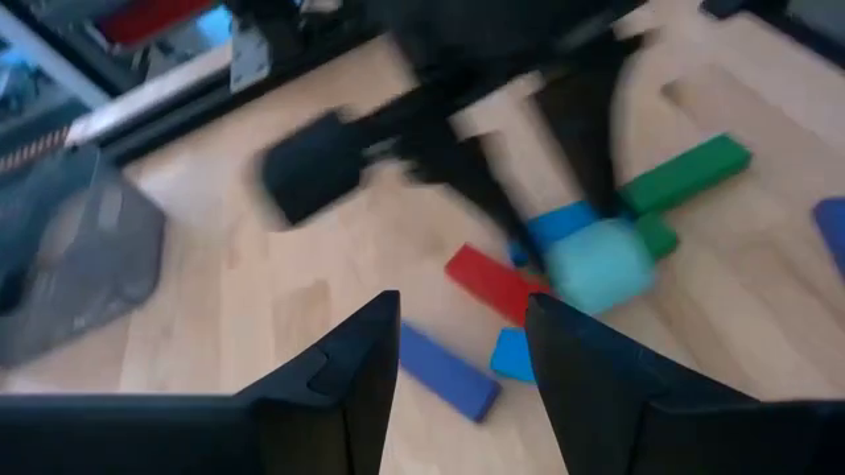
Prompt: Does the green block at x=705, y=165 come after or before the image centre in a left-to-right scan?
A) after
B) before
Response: A) after

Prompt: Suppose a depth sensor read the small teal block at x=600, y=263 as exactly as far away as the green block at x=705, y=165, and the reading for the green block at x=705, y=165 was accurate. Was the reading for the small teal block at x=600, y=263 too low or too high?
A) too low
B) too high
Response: B) too high

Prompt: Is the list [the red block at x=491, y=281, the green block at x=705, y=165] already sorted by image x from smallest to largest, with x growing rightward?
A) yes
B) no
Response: A) yes

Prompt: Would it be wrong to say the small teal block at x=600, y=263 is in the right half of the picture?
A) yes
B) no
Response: B) no

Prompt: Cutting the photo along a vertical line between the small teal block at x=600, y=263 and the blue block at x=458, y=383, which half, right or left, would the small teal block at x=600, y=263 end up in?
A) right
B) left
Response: A) right

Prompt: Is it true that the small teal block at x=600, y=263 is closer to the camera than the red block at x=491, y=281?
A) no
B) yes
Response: B) yes

